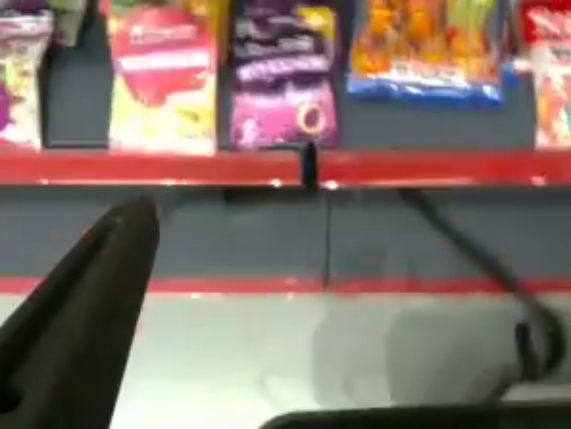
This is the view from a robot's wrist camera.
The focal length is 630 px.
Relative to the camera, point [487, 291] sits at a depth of 1008 mm.
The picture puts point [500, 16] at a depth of 650 mm.
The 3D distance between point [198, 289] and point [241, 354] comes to 141 mm.
